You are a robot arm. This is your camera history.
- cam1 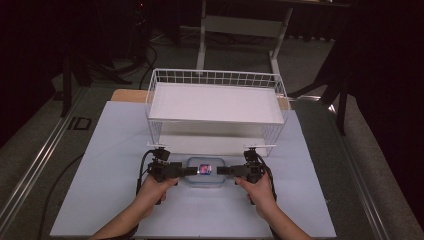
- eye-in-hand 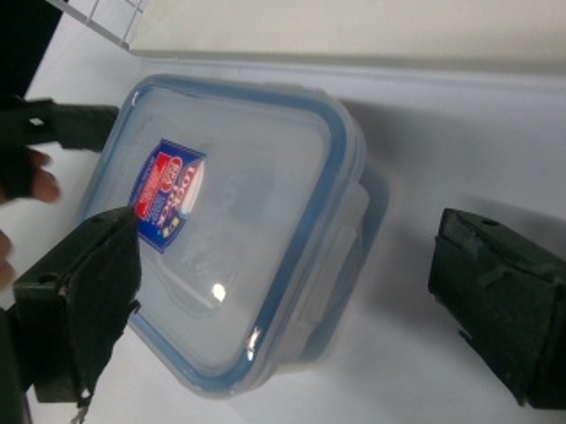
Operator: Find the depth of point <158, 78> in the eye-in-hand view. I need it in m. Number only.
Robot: 0.159
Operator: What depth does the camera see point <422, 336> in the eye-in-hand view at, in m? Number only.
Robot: 0.123
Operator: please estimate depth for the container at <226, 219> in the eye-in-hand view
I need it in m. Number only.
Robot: 0.115
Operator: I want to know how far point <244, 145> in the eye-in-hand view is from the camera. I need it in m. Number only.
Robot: 0.118
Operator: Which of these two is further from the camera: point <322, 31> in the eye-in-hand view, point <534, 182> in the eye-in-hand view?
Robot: point <322, 31> in the eye-in-hand view
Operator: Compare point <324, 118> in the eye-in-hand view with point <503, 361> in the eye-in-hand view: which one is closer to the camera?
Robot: point <503, 361> in the eye-in-hand view
